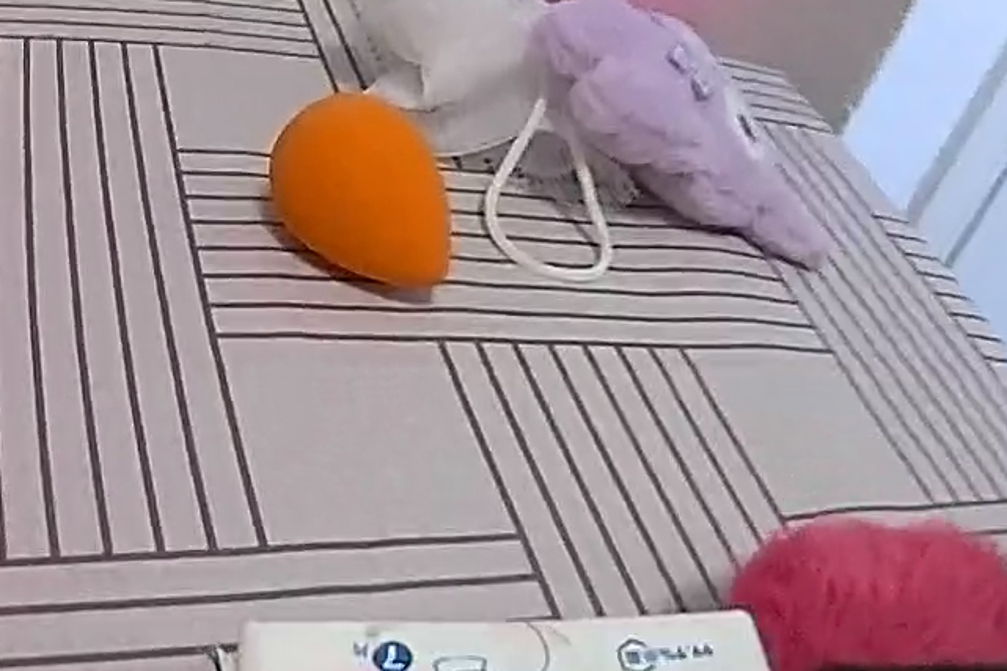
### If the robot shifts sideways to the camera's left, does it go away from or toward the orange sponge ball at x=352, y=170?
toward

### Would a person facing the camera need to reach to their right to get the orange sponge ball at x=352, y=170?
yes

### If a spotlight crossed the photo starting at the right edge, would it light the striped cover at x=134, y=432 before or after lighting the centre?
after

